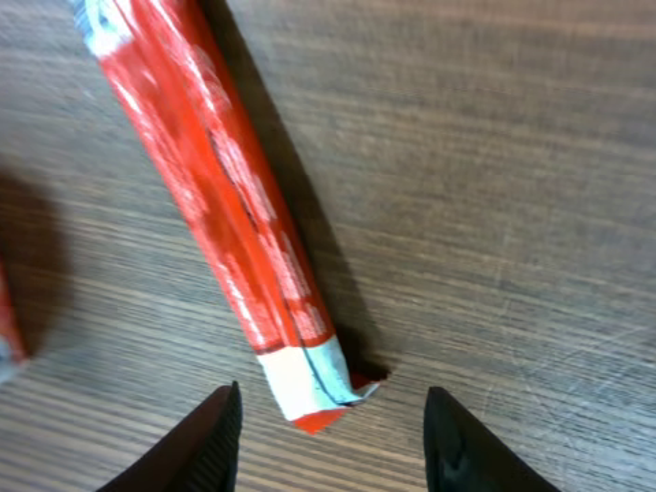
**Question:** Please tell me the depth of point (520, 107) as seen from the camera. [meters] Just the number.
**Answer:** 0.096

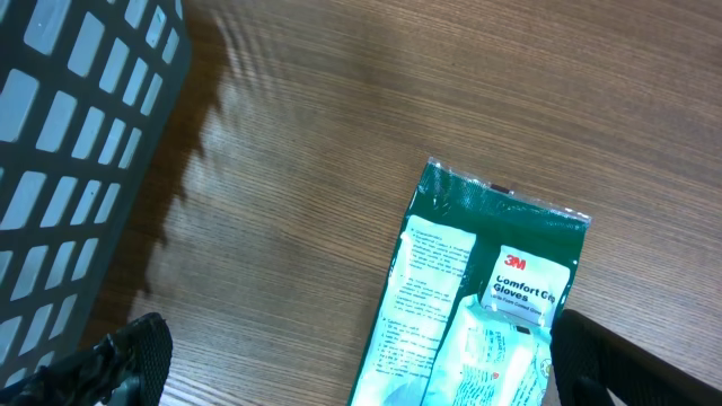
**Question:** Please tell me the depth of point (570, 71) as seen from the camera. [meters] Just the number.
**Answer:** 0.296

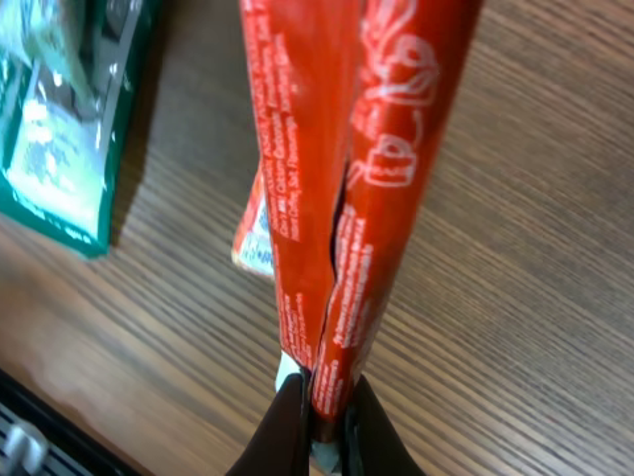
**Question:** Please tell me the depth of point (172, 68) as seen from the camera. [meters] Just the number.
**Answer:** 0.205

